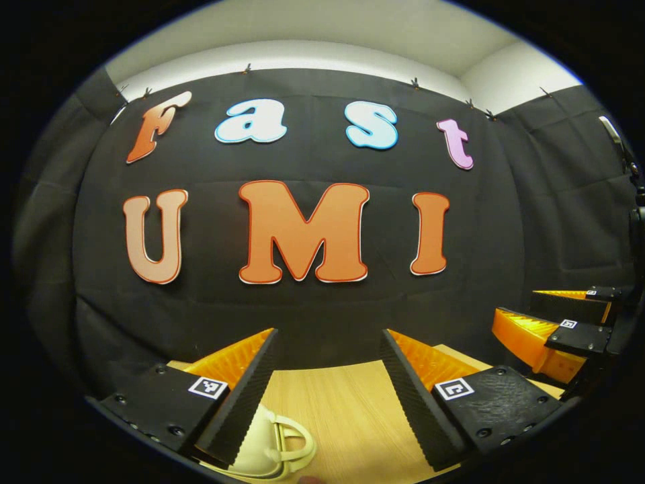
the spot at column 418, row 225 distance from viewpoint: 668 mm.
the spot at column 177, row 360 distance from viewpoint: 560 mm.
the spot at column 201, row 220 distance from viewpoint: 564 mm.
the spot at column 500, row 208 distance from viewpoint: 699 mm.
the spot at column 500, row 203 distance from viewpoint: 698 mm.
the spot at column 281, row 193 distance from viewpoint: 586 mm.
